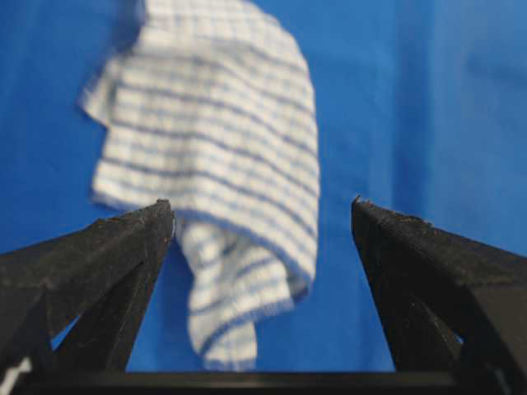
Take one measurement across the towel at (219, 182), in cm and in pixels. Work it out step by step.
Actual size ~ 15.9 cm
Edges: (93, 195), (318, 172)
Size in the image = sqrt((318 - 93)**2 + (195 - 172)**2) = 226 px
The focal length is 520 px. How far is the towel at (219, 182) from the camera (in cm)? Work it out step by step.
Depth = focal length * actual size / size in the image = 520 * 15.9 / 226 = 36.6 cm
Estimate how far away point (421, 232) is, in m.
0.125
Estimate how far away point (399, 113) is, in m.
0.418
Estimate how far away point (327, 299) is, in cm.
35.1
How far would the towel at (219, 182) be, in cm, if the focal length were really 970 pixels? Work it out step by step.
Depth = focal length * actual size / size in the image = 970 * 15.9 / 226 = 68.2 cm
